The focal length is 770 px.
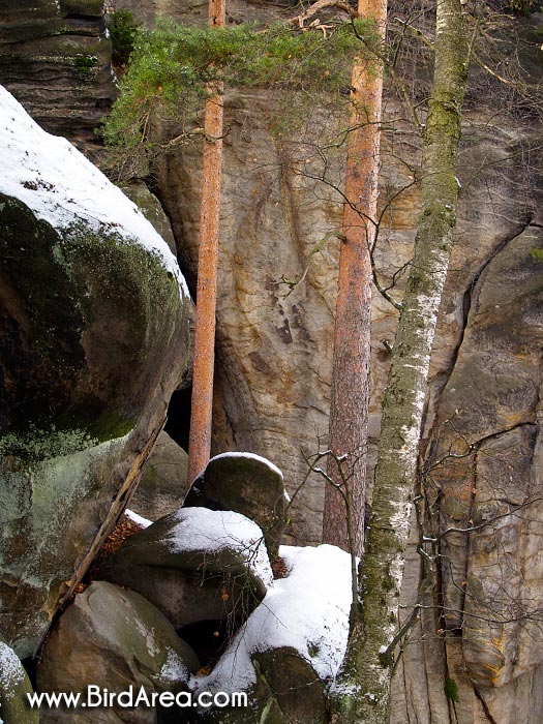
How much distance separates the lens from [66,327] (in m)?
4.29

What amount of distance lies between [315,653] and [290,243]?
7699 millimetres

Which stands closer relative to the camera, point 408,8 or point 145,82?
point 145,82

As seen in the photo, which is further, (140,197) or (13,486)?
(140,197)

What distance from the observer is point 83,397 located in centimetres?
456

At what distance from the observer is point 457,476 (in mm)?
11453

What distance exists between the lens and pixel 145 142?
984 cm

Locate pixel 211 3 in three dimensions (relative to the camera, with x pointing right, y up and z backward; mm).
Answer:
(-779, 4651, -9992)

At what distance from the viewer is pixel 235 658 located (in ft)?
16.9

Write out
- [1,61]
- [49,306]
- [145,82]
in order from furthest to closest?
1. [1,61]
2. [145,82]
3. [49,306]

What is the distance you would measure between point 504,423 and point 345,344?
4.10 metres

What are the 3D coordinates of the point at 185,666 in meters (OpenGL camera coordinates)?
(-0.61, -2.16, -5.46)

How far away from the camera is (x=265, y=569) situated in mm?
6309

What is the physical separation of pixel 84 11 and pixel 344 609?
30.1ft

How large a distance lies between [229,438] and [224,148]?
4521mm

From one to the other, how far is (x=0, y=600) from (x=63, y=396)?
1.36 meters

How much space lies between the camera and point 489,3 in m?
13.5

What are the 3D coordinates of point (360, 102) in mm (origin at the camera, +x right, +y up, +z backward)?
(1013, 2950, -8766)

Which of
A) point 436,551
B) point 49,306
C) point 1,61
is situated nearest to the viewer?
point 49,306

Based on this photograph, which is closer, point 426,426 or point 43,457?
point 43,457

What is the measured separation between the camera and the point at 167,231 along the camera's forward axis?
11.3 metres

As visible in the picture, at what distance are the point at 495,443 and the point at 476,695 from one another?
12.3 feet

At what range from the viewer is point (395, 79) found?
512 cm
